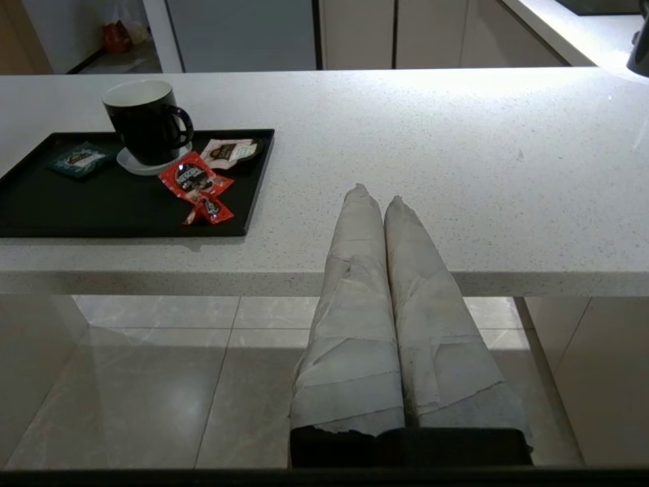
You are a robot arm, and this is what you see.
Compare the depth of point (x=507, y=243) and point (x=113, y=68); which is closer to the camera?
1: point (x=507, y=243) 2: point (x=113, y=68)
1
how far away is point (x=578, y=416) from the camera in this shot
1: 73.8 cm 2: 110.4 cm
2
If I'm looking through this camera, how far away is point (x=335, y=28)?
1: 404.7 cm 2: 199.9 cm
2
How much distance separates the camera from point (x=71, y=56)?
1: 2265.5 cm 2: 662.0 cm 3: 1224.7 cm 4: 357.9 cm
4
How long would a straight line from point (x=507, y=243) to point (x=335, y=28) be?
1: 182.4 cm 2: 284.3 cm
1
